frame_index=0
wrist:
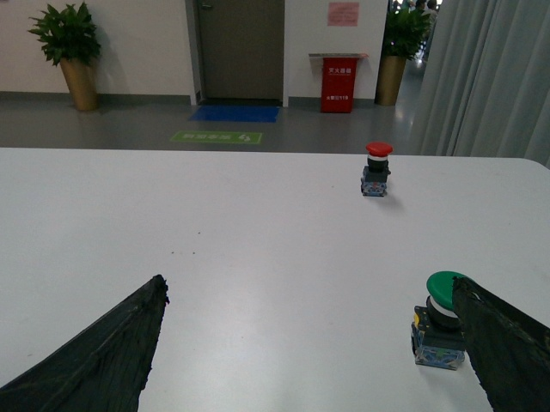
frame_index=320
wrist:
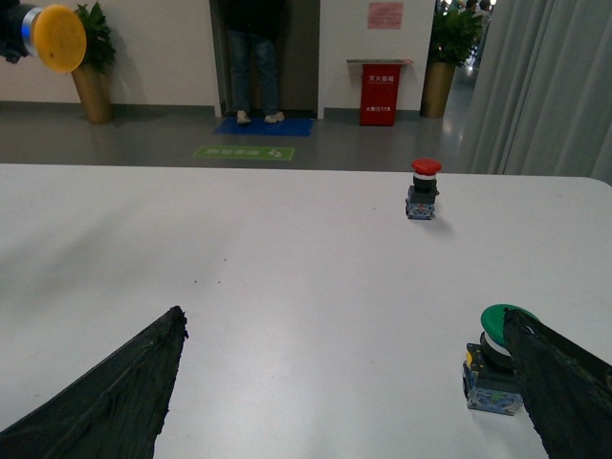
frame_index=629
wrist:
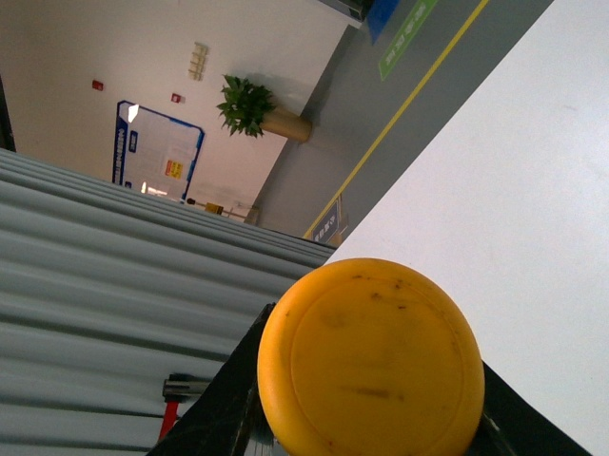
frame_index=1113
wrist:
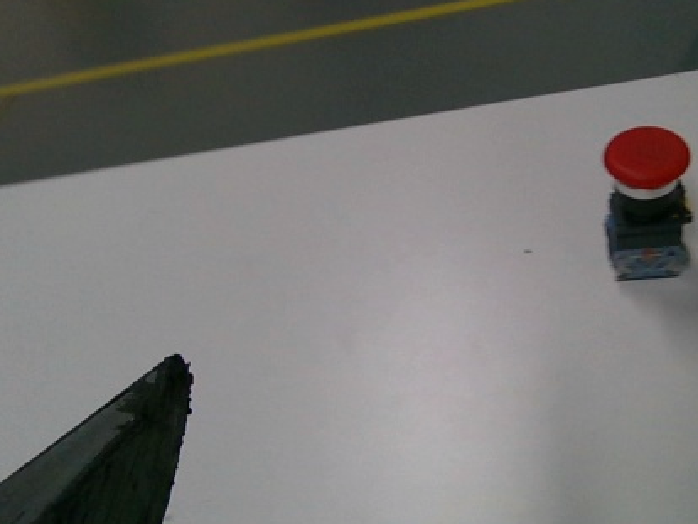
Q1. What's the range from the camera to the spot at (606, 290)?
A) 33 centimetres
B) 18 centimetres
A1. A

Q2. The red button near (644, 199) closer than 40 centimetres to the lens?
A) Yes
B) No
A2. A

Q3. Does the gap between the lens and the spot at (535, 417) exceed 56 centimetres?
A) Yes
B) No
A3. B

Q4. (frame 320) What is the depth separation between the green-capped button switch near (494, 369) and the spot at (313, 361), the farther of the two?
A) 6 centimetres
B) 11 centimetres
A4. A

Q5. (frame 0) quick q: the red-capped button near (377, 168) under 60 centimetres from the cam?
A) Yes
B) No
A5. A

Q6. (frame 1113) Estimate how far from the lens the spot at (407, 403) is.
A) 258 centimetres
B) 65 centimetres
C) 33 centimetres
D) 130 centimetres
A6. C

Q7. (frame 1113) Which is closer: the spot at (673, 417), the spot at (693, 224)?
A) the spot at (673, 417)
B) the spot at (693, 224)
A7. A

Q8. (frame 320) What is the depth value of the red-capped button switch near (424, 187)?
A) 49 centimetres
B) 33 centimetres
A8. A

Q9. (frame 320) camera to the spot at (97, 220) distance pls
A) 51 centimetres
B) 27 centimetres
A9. A

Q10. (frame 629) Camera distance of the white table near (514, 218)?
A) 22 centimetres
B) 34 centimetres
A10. B

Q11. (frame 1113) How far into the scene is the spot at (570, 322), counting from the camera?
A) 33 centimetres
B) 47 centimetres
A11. A

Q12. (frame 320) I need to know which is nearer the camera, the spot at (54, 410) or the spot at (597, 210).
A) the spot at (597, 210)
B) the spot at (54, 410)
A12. B

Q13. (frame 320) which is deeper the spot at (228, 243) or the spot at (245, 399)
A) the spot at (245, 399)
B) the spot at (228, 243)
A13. B

